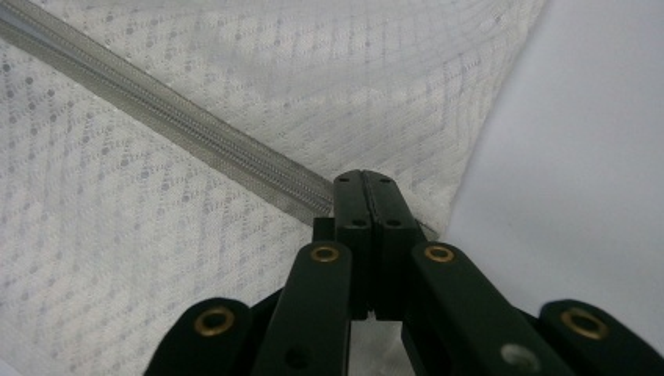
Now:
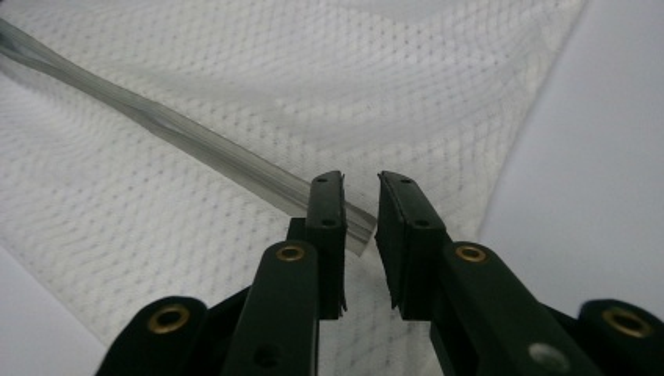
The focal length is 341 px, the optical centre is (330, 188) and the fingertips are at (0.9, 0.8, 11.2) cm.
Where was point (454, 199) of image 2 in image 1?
[430, 163]
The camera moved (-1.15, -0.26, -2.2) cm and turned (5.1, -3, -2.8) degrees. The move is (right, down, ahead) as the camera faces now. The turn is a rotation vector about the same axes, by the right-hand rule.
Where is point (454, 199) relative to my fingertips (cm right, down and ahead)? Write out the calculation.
Same point in image 1: (430, 163)
Lens distortion: small
Without the rotation = (430, 163) rotated by (-5.1, 3, 2.8) degrees = (450, 199)
Parallax in x = 450 - 454 = -4 px, too small to triangulate
Estimated depth ~ 14.0 cm
Right of the camera = (x - centre x) * depth / focal length = (454 - 330) * 14.0 / 341 = 5.1 cm
Down from the camera = (y - centre y) * depth / focal length = (199 - 188) * 14.0 / 341 = 0.5 cm
Offset = (right, down, depth) - fingertips = (5.1, 0.5, 14.0) - (0.9, 0.8, 11.2) = (4.2, -0.3, 2.8) cm
If I closed now, would that point be between the fingertips? no
